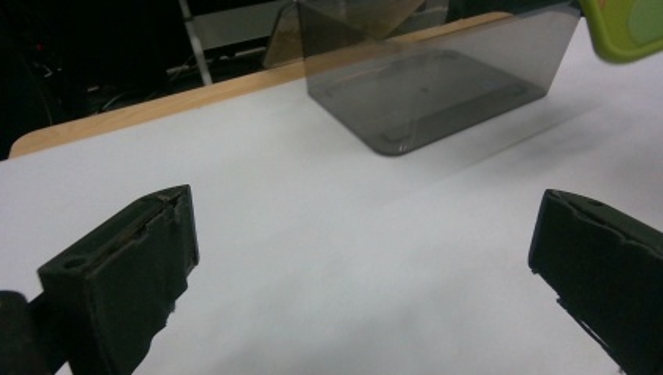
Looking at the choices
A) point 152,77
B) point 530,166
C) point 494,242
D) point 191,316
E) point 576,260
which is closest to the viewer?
point 576,260

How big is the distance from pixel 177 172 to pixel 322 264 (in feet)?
0.534

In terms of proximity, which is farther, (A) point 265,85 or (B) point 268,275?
(A) point 265,85

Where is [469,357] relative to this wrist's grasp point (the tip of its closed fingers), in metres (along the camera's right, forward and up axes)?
(0.061, 0.059, -0.079)

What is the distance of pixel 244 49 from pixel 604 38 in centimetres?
162.1

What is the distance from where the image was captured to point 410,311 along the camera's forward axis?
192 millimetres

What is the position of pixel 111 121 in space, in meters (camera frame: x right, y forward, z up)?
(-0.266, 0.407, 0.081)

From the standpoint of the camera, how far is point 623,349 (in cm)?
6.6

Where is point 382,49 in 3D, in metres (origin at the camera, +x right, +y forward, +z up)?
(0.036, 0.239, 0.098)

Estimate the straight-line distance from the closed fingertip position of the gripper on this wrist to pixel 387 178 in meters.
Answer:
0.167

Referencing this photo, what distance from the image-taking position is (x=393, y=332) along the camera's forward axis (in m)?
0.184

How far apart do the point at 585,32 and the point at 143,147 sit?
0.605 m

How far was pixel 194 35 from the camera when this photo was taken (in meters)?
1.473

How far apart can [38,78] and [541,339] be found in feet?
4.921

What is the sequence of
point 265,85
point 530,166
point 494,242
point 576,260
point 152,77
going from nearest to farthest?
point 576,260 < point 494,242 < point 530,166 < point 265,85 < point 152,77

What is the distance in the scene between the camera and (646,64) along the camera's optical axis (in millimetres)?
406

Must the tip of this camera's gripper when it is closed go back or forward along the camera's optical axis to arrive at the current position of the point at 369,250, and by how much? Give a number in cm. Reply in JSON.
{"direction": "forward", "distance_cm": 11.1}

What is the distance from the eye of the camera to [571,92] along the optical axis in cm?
36.4

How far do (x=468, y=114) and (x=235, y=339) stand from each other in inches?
10.40

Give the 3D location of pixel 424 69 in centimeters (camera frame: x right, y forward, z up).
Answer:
(6.9, 25.1, 8.8)

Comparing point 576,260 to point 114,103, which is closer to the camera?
point 576,260

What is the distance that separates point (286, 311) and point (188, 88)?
1.667 metres

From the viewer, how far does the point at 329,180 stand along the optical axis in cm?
27.9

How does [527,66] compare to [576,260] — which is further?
[527,66]

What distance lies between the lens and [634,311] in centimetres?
6.3

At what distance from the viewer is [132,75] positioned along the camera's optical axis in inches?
57.14

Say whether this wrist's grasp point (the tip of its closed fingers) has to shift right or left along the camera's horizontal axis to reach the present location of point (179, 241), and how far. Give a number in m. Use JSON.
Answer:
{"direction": "left", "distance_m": 0.044}
